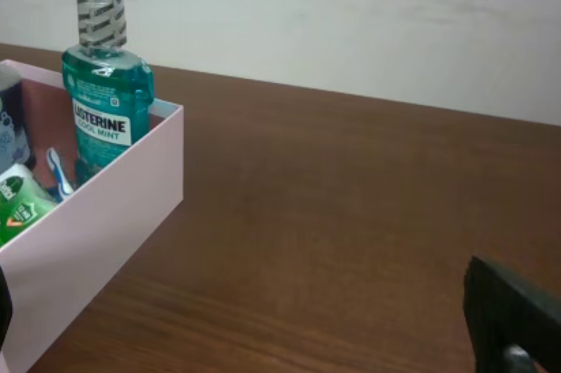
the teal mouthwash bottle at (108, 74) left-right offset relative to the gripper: Left 8.0 centimetres.
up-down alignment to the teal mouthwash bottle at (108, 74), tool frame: Down 2.3 centimetres.
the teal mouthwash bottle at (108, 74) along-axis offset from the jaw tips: 22.2 centimetres.
